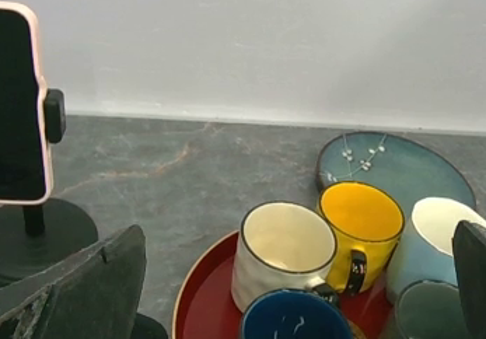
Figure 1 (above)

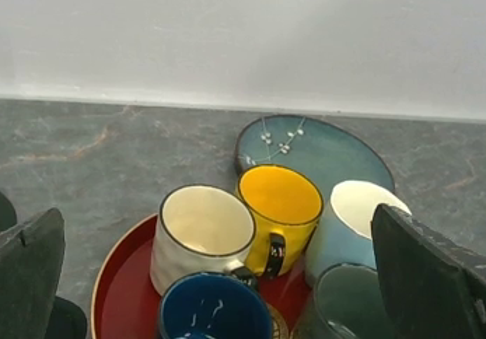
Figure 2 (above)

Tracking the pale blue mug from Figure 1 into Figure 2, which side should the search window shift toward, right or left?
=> Left.
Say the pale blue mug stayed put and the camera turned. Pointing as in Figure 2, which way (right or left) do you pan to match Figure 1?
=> Left.
